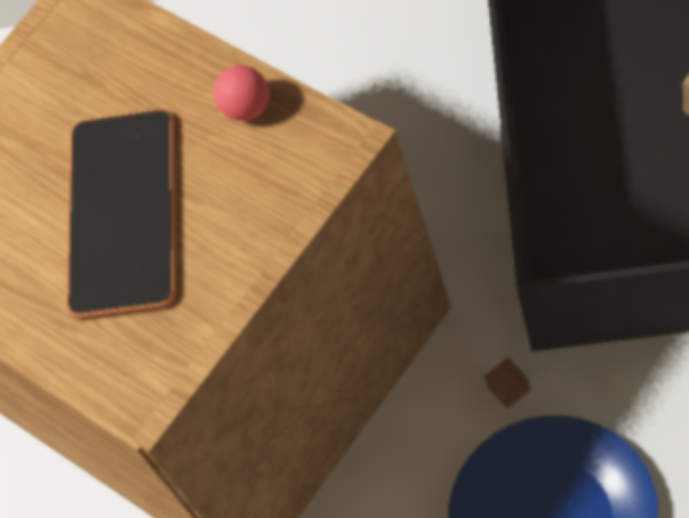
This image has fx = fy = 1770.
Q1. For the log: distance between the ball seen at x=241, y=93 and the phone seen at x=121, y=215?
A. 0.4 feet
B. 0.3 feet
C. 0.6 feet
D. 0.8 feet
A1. A

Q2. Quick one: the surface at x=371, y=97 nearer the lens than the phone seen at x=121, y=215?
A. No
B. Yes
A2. A

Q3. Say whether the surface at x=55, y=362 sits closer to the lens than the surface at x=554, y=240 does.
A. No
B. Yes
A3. B

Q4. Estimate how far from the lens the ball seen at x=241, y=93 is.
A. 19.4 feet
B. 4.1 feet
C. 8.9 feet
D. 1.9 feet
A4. B

